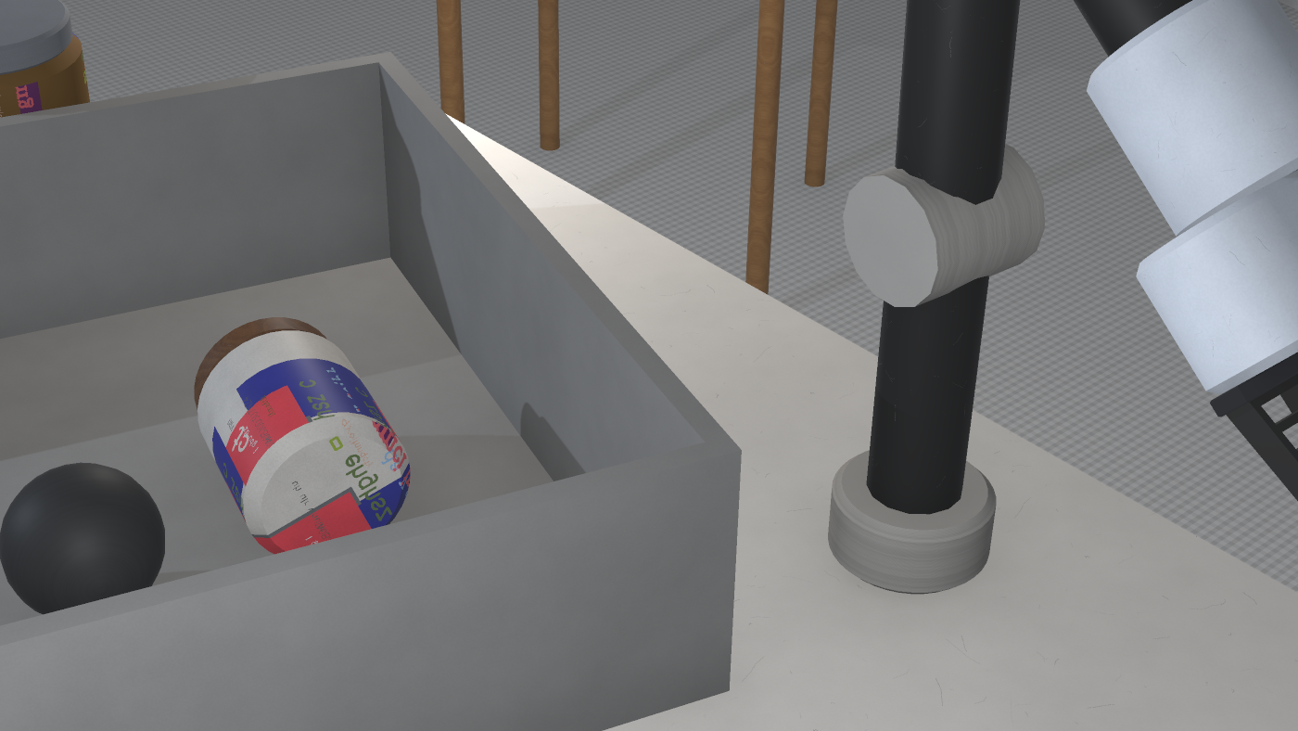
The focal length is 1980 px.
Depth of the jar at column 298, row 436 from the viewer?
0.829 m

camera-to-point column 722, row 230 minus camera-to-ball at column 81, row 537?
1.806 m

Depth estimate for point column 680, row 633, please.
0.780 m

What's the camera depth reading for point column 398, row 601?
0.708 m

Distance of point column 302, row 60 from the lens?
3.031 m

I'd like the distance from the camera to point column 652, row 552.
0.751 m

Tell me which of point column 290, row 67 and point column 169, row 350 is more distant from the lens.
Point column 290, row 67

